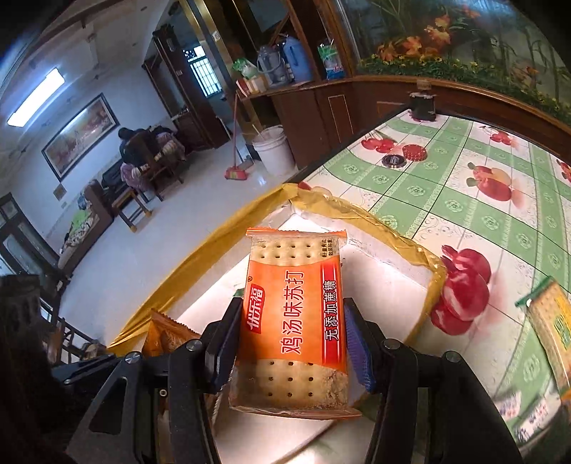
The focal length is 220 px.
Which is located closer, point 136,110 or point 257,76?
point 257,76

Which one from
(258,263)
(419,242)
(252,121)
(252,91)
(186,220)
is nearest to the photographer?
(258,263)

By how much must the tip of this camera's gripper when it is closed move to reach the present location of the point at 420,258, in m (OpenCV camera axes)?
(0.096, -0.027, 0.015)

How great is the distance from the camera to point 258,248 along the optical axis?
0.136m

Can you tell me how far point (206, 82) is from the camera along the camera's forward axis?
3.441 meters

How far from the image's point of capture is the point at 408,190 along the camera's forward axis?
234 millimetres

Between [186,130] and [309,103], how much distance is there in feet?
10.747

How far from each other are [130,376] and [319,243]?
0.401ft

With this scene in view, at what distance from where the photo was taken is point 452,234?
0.176 m

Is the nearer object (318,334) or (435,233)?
(318,334)

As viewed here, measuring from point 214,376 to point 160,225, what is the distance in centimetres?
254.8

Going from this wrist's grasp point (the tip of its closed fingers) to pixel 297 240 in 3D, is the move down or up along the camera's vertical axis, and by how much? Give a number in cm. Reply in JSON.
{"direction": "up", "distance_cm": 4.0}

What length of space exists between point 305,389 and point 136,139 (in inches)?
121.86

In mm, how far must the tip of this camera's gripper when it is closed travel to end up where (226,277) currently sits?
125

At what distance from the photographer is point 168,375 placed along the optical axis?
0.186 ft

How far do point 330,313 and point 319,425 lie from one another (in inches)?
3.57

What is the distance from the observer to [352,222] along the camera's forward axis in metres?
0.192

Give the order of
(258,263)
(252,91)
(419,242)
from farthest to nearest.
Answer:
(252,91)
(419,242)
(258,263)

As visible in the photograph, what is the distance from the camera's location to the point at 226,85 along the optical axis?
5.407 ft

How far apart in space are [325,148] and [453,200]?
52.74 inches

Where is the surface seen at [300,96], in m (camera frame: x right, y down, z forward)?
(0.057, -0.947, 1.158)

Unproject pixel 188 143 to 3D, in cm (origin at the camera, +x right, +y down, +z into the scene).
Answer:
(-194.3, -193.1, 350.4)

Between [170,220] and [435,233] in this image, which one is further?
[170,220]

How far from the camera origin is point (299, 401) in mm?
84

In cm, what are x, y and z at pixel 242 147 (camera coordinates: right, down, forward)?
(-59.1, -119.7, 243.5)

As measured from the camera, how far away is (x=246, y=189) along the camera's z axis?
1.940 meters

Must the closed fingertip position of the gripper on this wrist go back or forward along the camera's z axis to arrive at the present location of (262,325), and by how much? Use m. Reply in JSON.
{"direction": "back", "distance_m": 0.023}
